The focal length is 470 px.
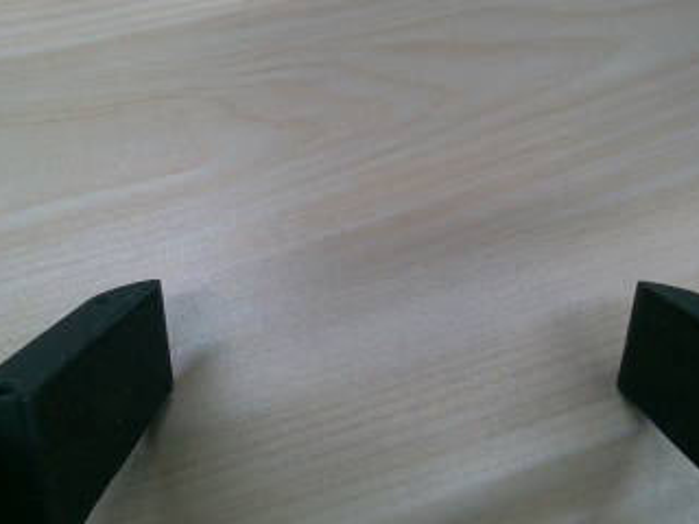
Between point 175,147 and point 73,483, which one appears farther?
point 175,147

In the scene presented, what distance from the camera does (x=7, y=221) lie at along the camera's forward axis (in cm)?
14.4

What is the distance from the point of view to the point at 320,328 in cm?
12.7

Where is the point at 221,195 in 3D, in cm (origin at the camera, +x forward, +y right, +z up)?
(14.9, -4.0, 2.1)

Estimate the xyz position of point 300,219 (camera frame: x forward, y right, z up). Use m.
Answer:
(0.144, -0.015, 0.013)

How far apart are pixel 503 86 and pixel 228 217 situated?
11.1 centimetres

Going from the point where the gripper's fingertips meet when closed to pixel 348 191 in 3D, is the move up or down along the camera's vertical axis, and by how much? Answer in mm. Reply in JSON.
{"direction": "up", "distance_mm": 29}

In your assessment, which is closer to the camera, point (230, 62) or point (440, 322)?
point (440, 322)

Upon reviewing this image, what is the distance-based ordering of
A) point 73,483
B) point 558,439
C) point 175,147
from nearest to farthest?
1. point 73,483
2. point 558,439
3. point 175,147

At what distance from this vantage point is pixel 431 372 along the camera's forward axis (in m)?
0.121

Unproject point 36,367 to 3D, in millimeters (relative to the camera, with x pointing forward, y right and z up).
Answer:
(62, -41, -14)

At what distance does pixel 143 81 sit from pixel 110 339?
135 millimetres

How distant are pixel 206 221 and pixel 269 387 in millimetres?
56

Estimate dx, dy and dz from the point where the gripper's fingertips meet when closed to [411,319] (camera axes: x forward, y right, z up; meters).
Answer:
(0.016, 0.007, -0.009)

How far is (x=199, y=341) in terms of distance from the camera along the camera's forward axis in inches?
4.92

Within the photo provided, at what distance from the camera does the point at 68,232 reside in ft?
0.465

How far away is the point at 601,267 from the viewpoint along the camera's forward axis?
0.136m

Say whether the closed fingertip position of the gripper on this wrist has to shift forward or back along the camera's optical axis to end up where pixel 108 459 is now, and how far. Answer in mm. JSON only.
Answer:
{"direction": "back", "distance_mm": 38}

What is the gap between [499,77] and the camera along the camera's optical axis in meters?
0.176

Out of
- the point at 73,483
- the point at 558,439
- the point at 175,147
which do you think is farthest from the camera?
the point at 175,147

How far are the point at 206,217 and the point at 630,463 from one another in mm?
131

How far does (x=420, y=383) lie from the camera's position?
0.394 ft

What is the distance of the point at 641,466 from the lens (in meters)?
0.111

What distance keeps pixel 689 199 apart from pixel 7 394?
17.8 cm

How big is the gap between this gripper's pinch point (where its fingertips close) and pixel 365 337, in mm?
20

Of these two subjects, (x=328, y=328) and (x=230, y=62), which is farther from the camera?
(x=230, y=62)
